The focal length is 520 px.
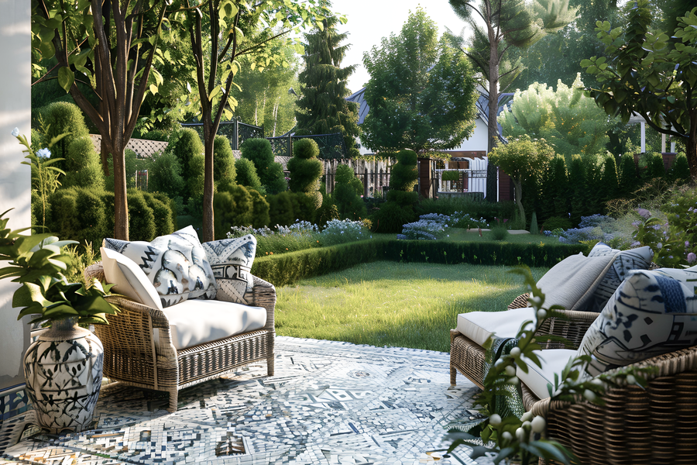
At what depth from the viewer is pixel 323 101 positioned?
27.7 m

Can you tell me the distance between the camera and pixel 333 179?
614 inches

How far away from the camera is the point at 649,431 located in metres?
1.43

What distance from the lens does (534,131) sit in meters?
24.6

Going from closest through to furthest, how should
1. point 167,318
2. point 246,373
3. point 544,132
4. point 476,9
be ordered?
point 167,318 < point 246,373 < point 476,9 < point 544,132

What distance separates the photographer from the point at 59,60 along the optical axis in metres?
4.18

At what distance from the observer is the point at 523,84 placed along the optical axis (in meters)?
34.4

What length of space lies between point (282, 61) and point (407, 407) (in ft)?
16.4

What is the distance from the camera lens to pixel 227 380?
3602mm

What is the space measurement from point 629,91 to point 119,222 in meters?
5.47

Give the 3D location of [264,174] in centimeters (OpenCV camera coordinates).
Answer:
(-212, -146, 1303)

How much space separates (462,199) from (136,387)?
1251 cm

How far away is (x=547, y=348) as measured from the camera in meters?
2.82

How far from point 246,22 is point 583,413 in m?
6.24

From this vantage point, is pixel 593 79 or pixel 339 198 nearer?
pixel 339 198

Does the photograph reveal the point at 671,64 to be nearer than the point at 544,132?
Yes

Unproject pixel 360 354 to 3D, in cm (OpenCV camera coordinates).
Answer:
(10, 99, 419)

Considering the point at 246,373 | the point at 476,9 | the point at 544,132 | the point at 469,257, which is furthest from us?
the point at 544,132

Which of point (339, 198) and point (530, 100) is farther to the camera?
point (530, 100)

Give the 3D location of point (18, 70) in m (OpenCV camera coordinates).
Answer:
(-1.88, -0.93, 2.94)

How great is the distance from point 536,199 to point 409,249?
573cm

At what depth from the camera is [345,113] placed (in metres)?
28.2

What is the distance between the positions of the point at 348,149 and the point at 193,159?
16171 millimetres
